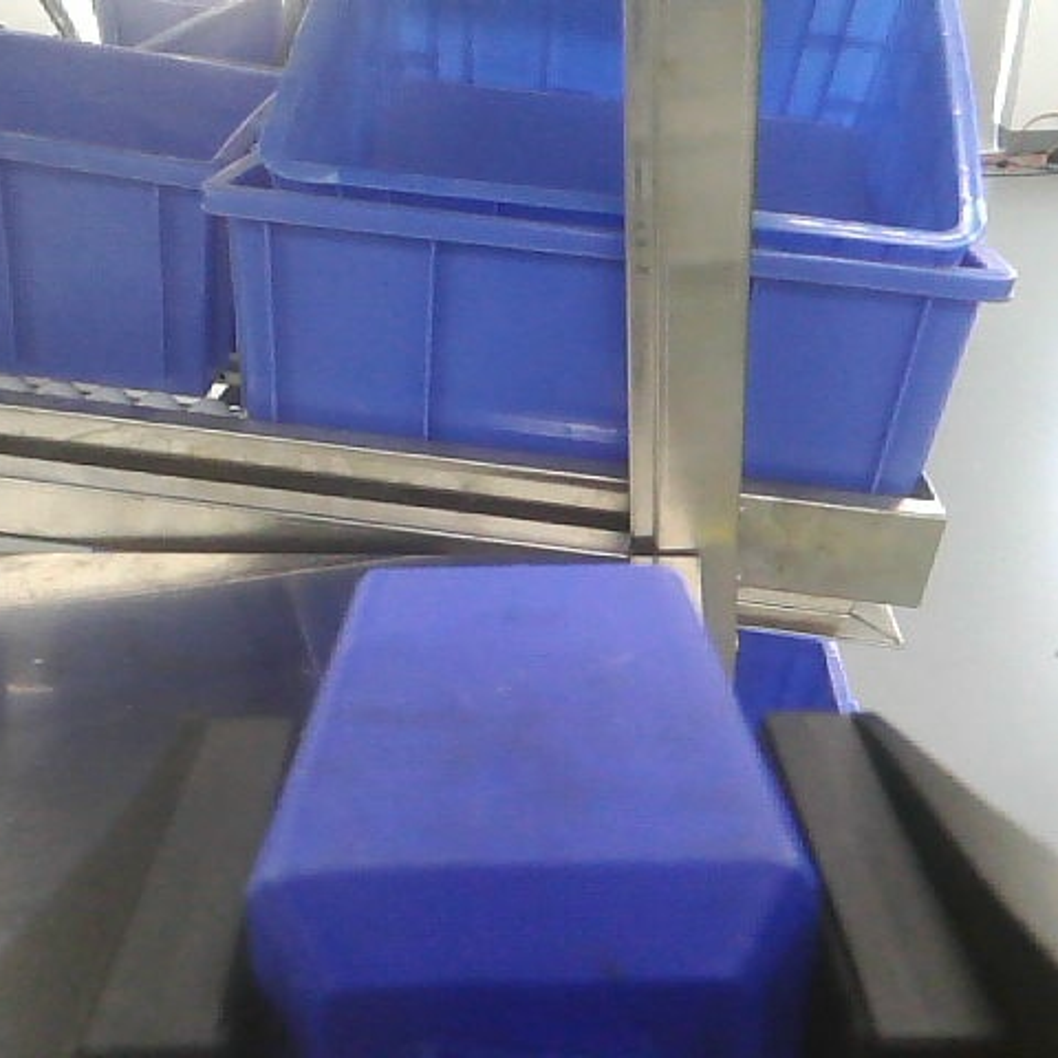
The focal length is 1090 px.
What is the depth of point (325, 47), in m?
0.724
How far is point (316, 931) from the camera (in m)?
0.077
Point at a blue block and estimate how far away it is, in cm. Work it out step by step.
Location: (536, 849)
Edges: (278, 812), (787, 812)
Size in the image = 787 − 278 = 509 px
True size ≈ 3.9 cm
Distance = focal length × true size / size in the image = 1090 × 3.9 / 509 = 8.4 cm
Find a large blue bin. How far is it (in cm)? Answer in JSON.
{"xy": [16, 225], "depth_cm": 71.0}
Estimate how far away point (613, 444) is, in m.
0.699
